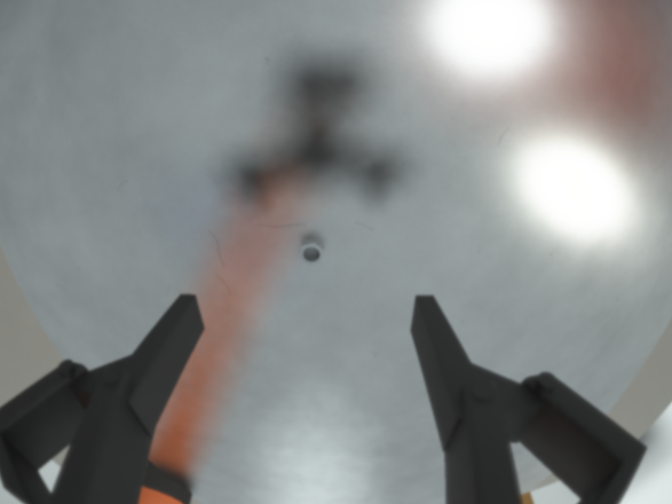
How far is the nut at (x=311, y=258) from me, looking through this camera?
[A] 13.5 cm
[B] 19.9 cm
[A] 13.5 cm
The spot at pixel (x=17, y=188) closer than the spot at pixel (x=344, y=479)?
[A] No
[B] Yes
[B] Yes
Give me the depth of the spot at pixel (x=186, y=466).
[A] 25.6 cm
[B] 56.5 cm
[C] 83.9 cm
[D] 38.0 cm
[A] 25.6 cm
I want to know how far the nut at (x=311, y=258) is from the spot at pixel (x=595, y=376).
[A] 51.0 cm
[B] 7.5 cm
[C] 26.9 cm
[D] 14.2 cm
[C] 26.9 cm
